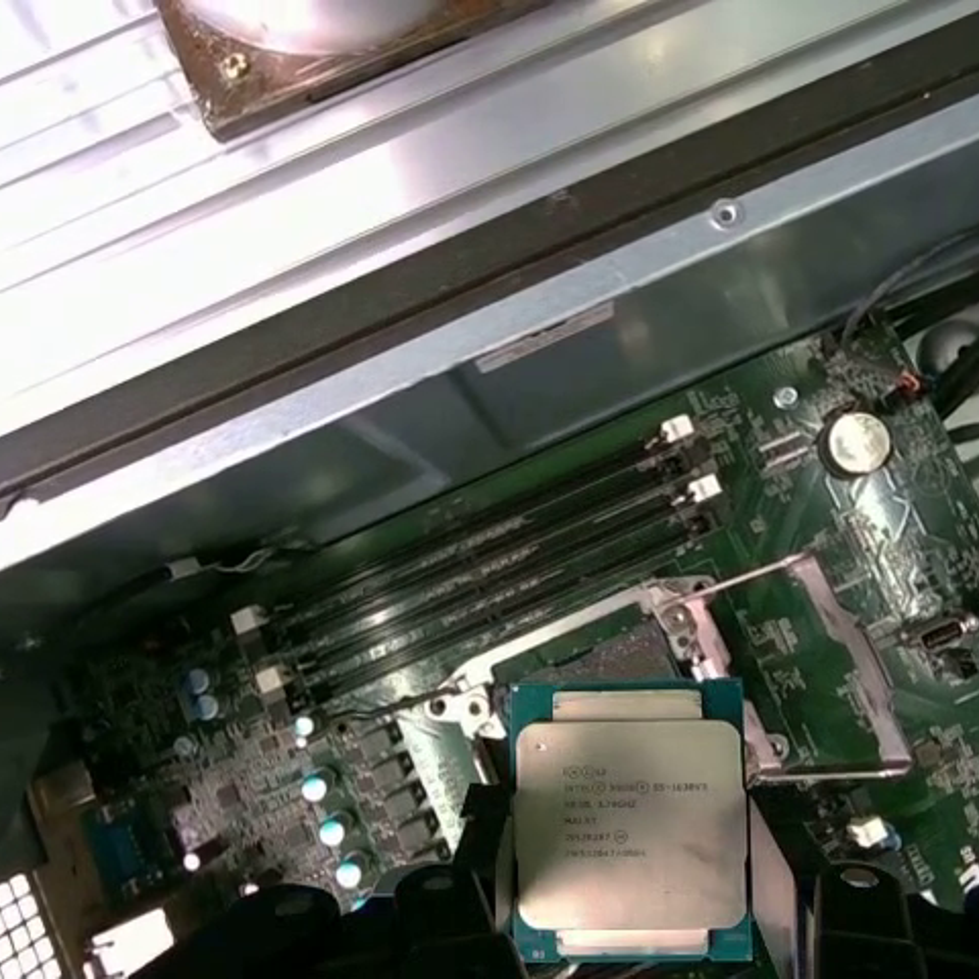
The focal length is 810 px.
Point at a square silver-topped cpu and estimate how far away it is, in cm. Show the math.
Position in the image: (629, 806)
Edge pixels: (631, 720), (631, 931)
Size in the image = 931 − 720 = 211 px
Physical size ≈ 3.7 cm
Depth = focal length × physical size ÷ size in the image = 810 × 3.7 ÷ 211 = 14.2 cm
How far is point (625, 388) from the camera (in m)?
0.235
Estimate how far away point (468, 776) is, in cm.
26.0
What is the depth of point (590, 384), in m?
0.209
